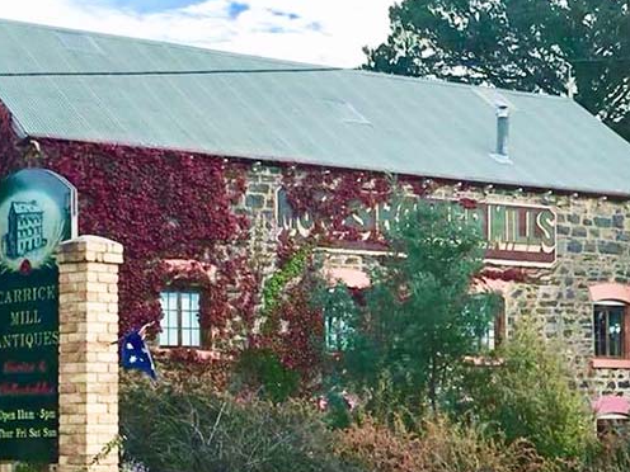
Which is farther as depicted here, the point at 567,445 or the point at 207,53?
the point at 207,53

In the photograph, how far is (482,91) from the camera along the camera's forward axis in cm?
3520

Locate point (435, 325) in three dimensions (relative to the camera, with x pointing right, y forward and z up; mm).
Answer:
(1732, 24326, -1293)

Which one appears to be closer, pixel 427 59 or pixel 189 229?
pixel 189 229

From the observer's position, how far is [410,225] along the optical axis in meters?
25.3

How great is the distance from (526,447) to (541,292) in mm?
7314

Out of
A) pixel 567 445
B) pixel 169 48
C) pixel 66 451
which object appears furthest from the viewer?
pixel 169 48

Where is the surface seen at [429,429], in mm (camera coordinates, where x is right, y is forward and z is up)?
(1462, 21433, -2465)

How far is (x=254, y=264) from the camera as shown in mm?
26653

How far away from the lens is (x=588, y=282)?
31162 mm

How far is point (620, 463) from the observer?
24857 mm

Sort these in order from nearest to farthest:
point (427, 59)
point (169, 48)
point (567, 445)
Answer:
point (567, 445) < point (169, 48) < point (427, 59)

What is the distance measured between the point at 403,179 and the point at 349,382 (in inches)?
197

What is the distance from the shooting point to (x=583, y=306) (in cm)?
3103

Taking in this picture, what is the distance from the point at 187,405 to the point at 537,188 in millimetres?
12104

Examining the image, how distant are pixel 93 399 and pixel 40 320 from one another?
3.70ft

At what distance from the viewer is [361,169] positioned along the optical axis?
2799 cm

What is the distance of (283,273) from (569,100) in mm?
12079

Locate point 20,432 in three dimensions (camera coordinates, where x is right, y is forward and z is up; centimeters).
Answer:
(-300, 1701, -200)

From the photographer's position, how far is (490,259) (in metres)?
29.6

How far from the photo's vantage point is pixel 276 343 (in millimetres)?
26690

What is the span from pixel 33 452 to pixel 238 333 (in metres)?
9.70

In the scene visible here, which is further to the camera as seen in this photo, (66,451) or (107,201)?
(107,201)
